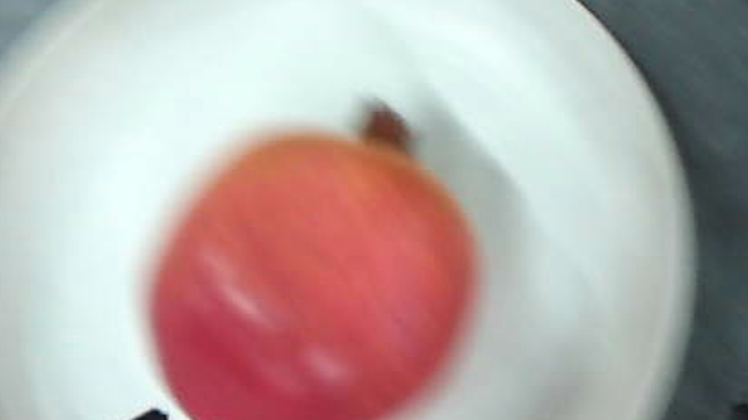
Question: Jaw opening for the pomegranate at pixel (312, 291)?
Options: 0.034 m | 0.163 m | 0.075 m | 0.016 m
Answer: 0.075 m

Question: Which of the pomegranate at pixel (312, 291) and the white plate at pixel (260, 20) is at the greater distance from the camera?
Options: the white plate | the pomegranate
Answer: the white plate

